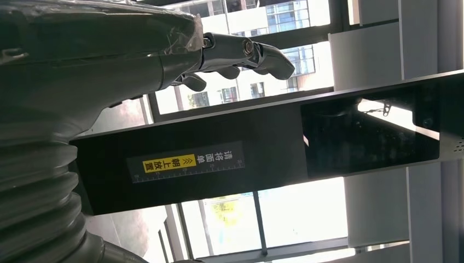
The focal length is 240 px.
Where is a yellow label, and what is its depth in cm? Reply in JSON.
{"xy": [184, 161], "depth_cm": 36.4}
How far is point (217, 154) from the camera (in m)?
0.360
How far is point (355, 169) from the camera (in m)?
0.360
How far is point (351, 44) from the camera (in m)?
1.779
